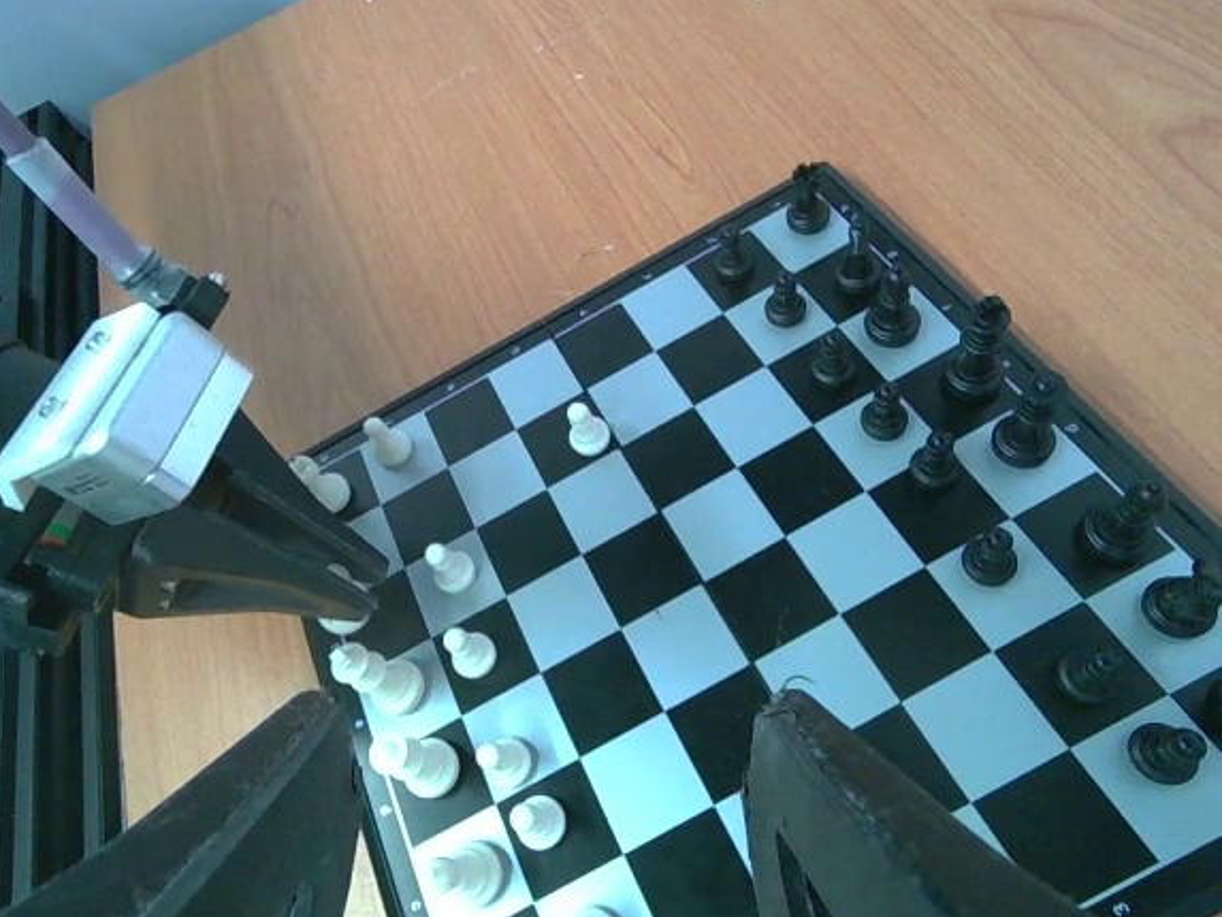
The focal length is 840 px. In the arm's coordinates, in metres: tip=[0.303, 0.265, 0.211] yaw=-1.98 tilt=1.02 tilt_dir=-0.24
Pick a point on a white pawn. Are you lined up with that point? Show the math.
White pawn: at (395, 685)
Going straight down, the gripper lands at: (712, 867)
Offset right in the image ≈ -0.102 m
Offset up in the image ≈ 0.056 m
Image right, in the arm's axes = (cos(yaw), sin(yaw)) = (cos(-1.98), sin(-1.98)) = (-0.398, -0.917)
Image up, in the arm's axes = (-sin(yaw), cos(yaw)) = (0.917, -0.398)
Move = offset right × image right + offset up × image up = -0.102 × (-0.398, -0.917) + 0.056 × (0.917, -0.398) = (0.092, 0.071) m
Target = tip + move = (0.303, 0.265) + (0.092, 0.071) = (0.395, 0.336) m
Length of the move = √(0.092² + 0.071²) = 0.116 m
Lined up (within 0.02 m)? 0.116 ≥ 0.02, so no
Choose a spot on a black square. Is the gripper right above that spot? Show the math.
Black square: at (911, 628)
Going straight down, the gripper lands at: (712, 867)
Offset right in the image ≈ 0.068 m
Offset up in the image ≈ 0.067 m
Image right, in the arm's axes = (cos(yaw), sin(yaw)) = (cos(-1.98), sin(-1.98)) = (-0.398, -0.917)
Image up, in the arm's axes = (-sin(yaw), cos(yaw)) = (0.917, -0.398)
Move = offset right × image right + offset up × image up = 0.068 × (-0.398, -0.917) + 0.067 × (0.917, -0.398) = (0.034, -0.089) m
Target = tip + move = (0.303, 0.265) + (0.034, -0.089) = (0.337, 0.176) m
Length of the move = √(0.034² + (-0.089)²) = 0.095 m
Lined up (within 0.02 m)? 0.095 ≥ 0.02, so no
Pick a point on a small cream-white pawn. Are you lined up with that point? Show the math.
Small cream-white pawn: at (451, 568)
Going straight down, the gripper lands at: (712, 867)
Offset right in the image ≈ -0.085 m
Offset up in the image ≈ 0.098 m
Image right, in the arm's axes = (cos(yaw), sin(yaw)) = (cos(-1.98), sin(-1.98)) = (-0.398, -0.917)
Image up, in the arm's axes = (-sin(yaw), cos(yaw)) = (0.917, -0.398)
Move = offset right × image right + offset up × image up = -0.085 × (-0.398, -0.917) + 0.098 × (0.917, -0.398) = (0.124, 0.039) m
Target = tip + move = (0.303, 0.265) + (0.124, 0.039) = (0.427, 0.304) m
Length of the move = √(0.124² + 0.039²) = 0.130 m
Lined up (within 0.02 m)? 0.130 ≥ 0.02, so no
